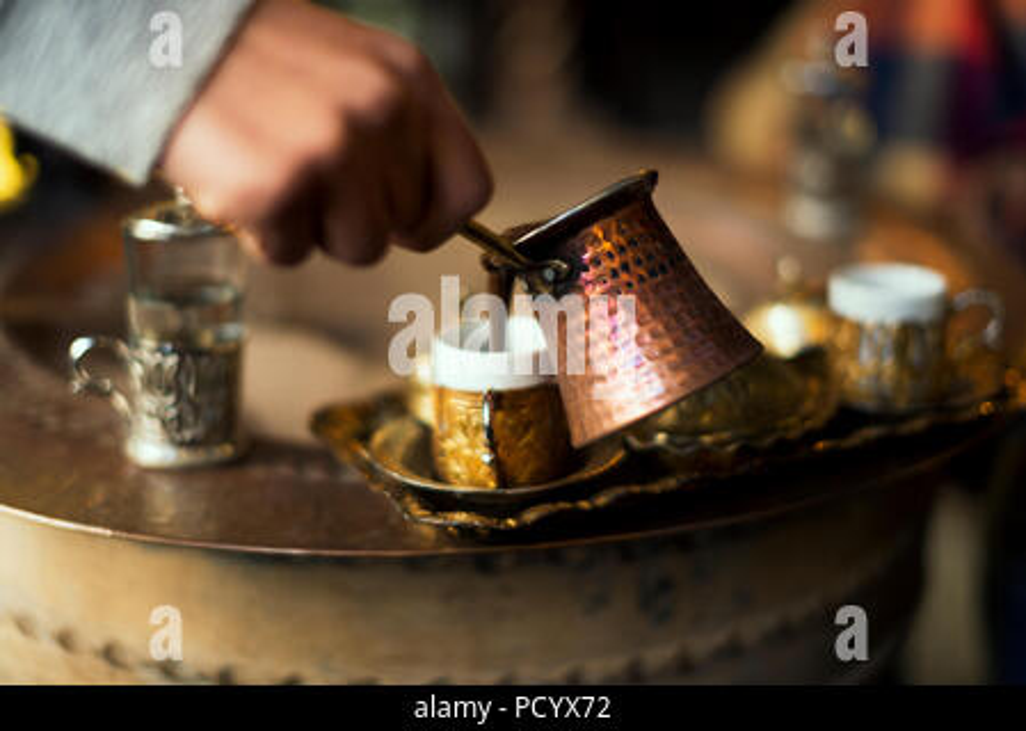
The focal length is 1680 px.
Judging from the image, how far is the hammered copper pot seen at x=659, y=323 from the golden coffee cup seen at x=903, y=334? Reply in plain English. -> Approximately 16.1 centimeters.
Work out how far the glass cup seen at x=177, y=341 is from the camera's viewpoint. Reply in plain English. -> Close to 63.6 centimeters.
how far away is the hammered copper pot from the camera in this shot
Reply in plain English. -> The depth is 55.7 centimeters.
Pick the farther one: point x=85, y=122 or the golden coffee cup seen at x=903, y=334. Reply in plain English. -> The farther one is the golden coffee cup seen at x=903, y=334.
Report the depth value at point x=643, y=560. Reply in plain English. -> It's 62.6 centimeters away.
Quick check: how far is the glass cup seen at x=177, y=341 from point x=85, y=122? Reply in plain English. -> Roughly 14.9 centimeters in a straight line.
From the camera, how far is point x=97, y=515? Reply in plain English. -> It's about 60.3 centimeters away.
